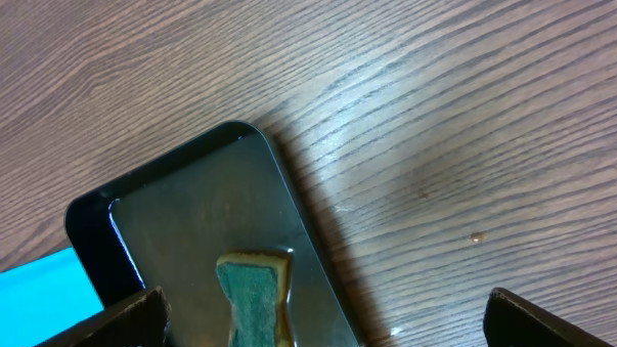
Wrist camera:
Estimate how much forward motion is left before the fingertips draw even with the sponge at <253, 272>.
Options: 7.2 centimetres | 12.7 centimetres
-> 12.7 centimetres
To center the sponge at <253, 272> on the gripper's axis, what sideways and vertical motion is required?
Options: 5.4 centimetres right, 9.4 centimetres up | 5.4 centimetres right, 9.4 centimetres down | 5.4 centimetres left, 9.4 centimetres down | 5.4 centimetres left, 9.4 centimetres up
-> 5.4 centimetres left, 9.4 centimetres down
